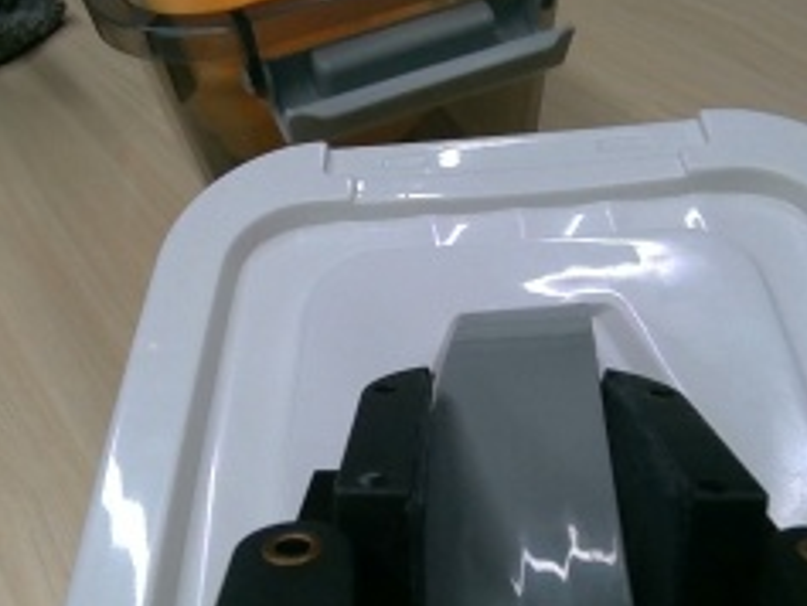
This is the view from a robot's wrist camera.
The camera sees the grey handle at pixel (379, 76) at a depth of 21.9 cm.
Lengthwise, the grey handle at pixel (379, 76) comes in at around 8.7 cm.
